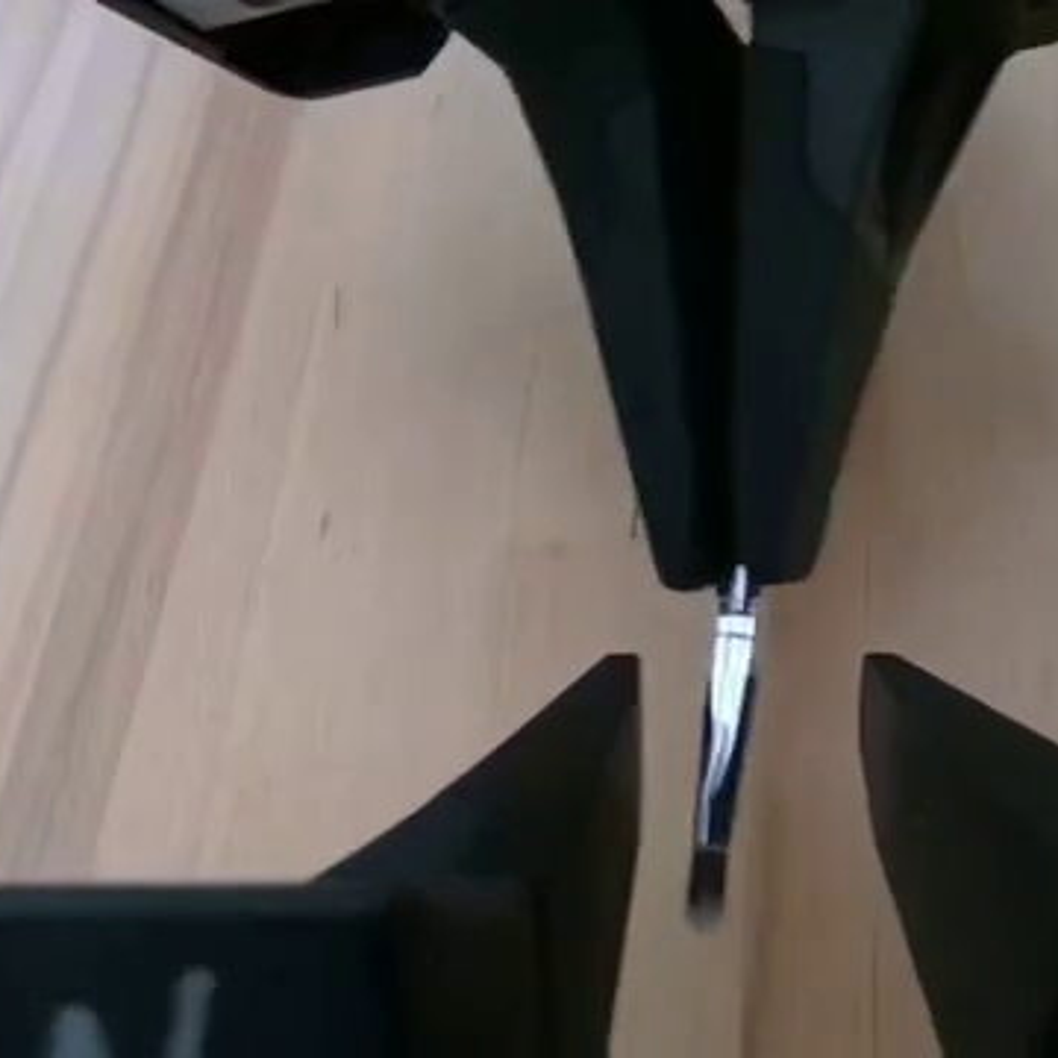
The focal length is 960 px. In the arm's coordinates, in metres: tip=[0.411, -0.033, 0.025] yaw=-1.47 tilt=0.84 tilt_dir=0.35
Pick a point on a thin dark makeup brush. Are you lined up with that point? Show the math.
Thin dark makeup brush: pixel (724, 733)
Going straight down, the gripper lands at: (756, 704)
Gap right in the picture ≈ -0.003 m
Gap up in the picture ≈ -0.006 m
Picture right, in the arm's axes = (cos(yaw), sin(yaw)) = (cos(-1.47), sin(-1.47)) = (0.101, -0.995)
Picture up, in the arm's axes = (-sin(yaw), cos(yaw)) = (0.995, 0.101)
Move = gap right × picture right + gap up × picture up = -0.003 × (0.101, -0.995) + (-0.006) × (0.995, 0.101) = (-0.006, 0.002) m
Goal = tip + move = (0.411, -0.033) + (-0.006, 0.002) = (0.405, -0.031) m
Length of the move = √((-0.006)² + 0.002²) = 0.006 m
Lined up (within 0.02 m)? 0.006 < 0.02, so yes
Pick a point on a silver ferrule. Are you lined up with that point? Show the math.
Silver ferrule: pixel (733, 601)
Going straight down, the gripper lands at: (756, 704)
Gap right in the picture ≈ 0.000 m
Gap up in the picture ≈ 0.008 m
Picture right, in the arm's axes = (cos(yaw), sin(yaw)) = (cos(-1.47), sin(-1.47)) = (0.101, -0.995)
Picture up, in the arm's axes = (-sin(yaw), cos(yaw)) = (0.995, 0.101)
Move = gap right × picture right + gap up × picture up = 0.000 × (0.101, -0.995) + 0.008 × (0.995, 0.101) = (0.008, 0.001) m
Goal = tip + move = (0.411, -0.033) + (0.008, 0.001) = (0.419, -0.032) m
Length of the move = √(0.008² + 0.001²) = 0.008 m
Lined up (within 0.02 m)? 0.008 < 0.02, so yes
